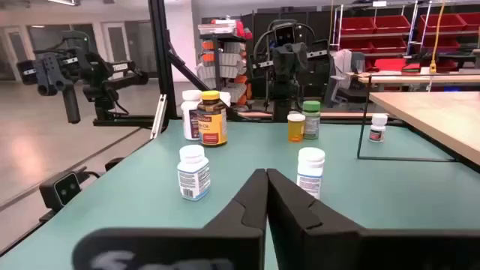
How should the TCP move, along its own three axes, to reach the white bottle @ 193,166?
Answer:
8.5 centimeters left, 12.4 centimeters down, 24.7 centimeters forward
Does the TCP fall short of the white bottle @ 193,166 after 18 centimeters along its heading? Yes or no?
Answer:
yes
